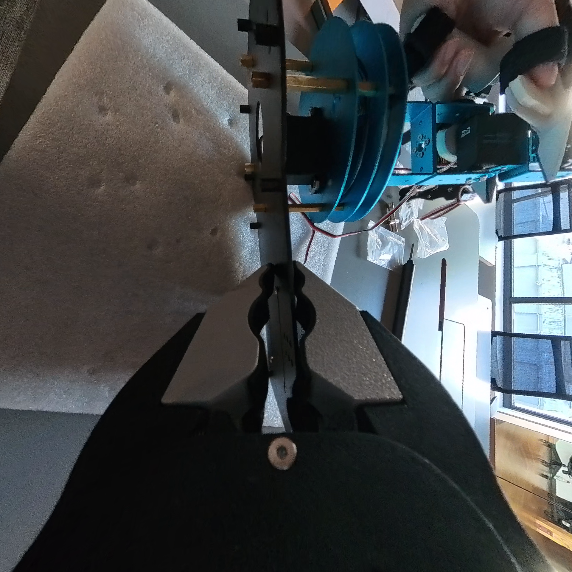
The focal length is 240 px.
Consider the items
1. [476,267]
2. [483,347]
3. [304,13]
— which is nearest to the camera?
[476,267]

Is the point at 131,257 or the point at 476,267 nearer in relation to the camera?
the point at 131,257

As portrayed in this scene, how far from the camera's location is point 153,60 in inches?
7.83

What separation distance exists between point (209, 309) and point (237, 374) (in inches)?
1.39

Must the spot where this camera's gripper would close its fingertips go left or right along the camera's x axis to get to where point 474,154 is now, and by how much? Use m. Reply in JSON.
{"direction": "right", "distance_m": 0.135}

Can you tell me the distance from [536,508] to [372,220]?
466.3 cm

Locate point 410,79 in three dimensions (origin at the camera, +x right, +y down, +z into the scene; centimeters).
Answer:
(9.0, -14.9, 17.3)

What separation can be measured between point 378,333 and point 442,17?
8.07 inches

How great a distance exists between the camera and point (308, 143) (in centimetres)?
14.0

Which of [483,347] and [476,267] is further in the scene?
[483,347]

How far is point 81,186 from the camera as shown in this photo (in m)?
0.169

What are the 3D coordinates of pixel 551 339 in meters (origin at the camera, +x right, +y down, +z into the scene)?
(1.837, 0.369, 1.658)

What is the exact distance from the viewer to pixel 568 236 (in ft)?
8.299

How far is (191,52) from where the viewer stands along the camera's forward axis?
21.6 centimetres

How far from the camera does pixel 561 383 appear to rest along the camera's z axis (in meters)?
1.641

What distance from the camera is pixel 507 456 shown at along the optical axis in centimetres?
245.4

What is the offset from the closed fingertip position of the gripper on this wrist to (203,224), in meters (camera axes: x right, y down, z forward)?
(-0.072, -0.042, 0.062)

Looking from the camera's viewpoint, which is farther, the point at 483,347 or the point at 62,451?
the point at 483,347

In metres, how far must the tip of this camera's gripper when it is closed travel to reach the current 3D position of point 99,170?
0.154

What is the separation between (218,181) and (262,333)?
0.481 feet

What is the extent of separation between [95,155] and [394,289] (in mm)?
384

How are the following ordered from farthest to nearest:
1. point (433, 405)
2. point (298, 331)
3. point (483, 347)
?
point (483, 347) > point (298, 331) > point (433, 405)

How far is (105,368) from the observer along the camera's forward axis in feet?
0.566

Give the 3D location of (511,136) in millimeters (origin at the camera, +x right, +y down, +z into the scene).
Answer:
(158, -105, 168)

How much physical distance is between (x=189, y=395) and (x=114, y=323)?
15.0 centimetres

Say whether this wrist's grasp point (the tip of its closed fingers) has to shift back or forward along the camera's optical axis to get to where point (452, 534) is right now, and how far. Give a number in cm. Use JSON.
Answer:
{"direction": "back", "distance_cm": 11.3}

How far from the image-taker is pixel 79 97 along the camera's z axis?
0.171 m
